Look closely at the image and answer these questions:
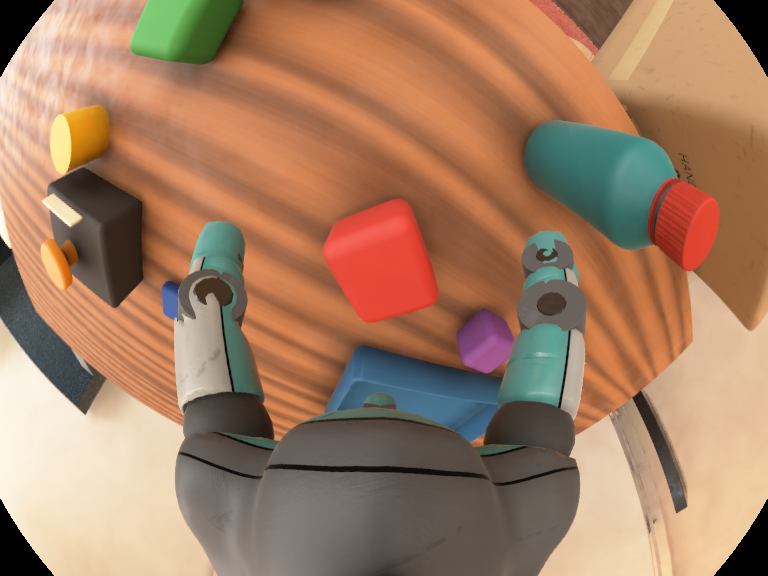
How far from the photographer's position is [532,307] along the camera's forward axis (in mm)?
72

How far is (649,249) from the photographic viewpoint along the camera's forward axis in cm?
18.8

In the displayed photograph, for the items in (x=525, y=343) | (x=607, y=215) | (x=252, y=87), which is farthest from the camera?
(x=252, y=87)

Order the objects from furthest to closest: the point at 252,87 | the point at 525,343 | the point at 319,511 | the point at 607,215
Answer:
1. the point at 252,87
2. the point at 607,215
3. the point at 525,343
4. the point at 319,511

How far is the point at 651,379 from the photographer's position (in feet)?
1.232

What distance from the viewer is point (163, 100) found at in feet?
0.393

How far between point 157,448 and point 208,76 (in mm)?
1625

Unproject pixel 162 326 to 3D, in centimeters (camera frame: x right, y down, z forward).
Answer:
(-30.6, 5.3, 27.2)

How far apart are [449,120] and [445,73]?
3.3cm

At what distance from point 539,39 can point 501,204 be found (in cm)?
13.5

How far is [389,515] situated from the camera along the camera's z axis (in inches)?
0.80

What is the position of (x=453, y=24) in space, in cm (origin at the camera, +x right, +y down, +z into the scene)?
(4.4, -16.7, 10.3)

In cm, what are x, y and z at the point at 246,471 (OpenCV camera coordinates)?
(-2.6, 3.5, 3.7)

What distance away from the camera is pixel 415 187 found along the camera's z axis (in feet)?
0.573

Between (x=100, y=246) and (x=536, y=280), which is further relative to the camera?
(x=100, y=246)

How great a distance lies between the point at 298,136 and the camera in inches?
6.01

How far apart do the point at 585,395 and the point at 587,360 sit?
0.465 feet

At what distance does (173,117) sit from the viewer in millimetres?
131

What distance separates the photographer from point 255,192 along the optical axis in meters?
0.176

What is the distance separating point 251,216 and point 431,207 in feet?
0.460

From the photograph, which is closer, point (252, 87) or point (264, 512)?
point (264, 512)

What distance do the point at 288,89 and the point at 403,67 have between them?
0.076m

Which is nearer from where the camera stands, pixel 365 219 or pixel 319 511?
pixel 319 511
